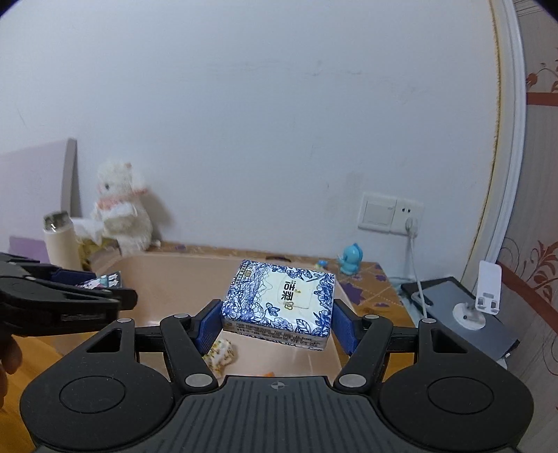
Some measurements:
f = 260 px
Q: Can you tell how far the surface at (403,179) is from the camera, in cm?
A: 57.7 centimetres
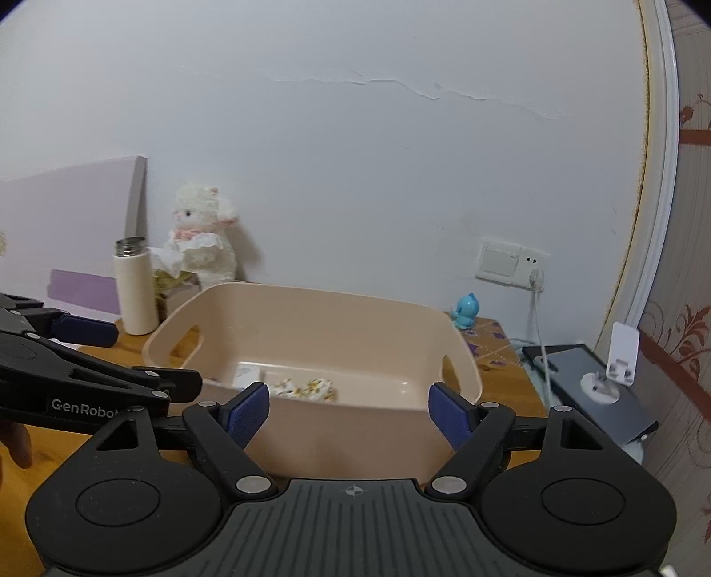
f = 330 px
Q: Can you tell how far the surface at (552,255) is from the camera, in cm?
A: 64.4 centimetres
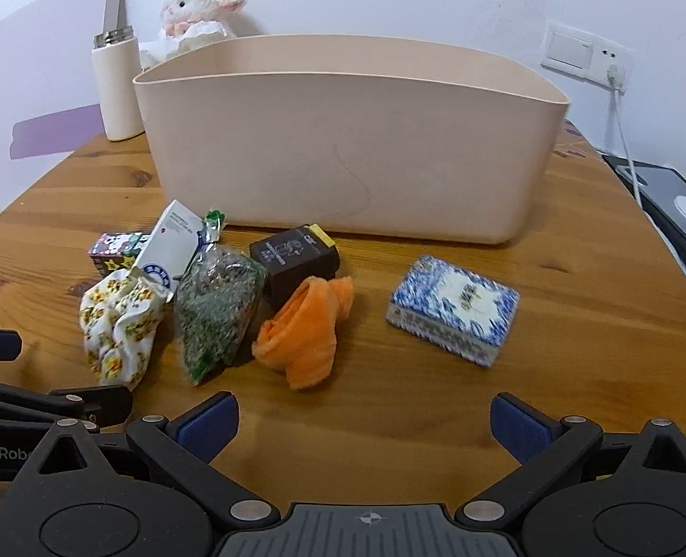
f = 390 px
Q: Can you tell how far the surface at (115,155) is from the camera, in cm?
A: 42.6 centimetres
